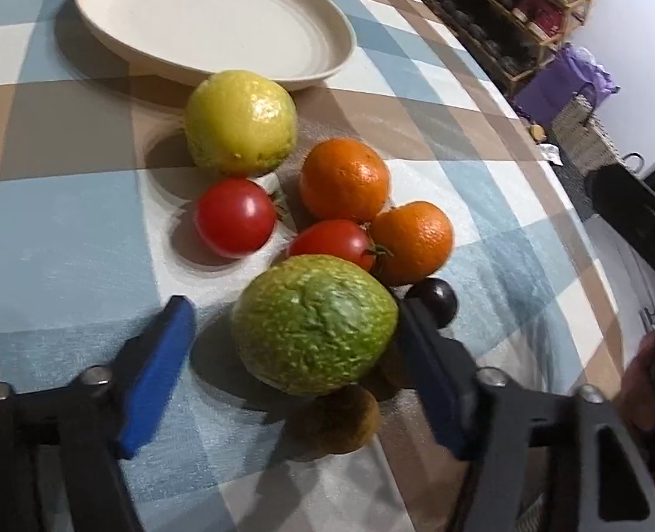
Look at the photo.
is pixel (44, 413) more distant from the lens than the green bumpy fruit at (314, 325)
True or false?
False
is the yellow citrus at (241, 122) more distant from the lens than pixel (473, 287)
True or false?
False
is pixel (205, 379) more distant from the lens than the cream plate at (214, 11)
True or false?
False
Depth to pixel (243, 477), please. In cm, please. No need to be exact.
About 11 centimeters.
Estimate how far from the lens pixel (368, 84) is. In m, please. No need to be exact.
The depth is 0.25 meters.
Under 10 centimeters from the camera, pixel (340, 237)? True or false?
False
